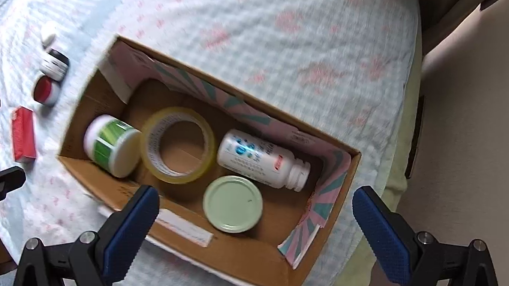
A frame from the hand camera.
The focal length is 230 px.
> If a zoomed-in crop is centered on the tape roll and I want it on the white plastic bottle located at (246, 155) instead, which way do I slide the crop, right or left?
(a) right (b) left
a
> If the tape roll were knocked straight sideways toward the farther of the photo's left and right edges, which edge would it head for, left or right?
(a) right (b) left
a
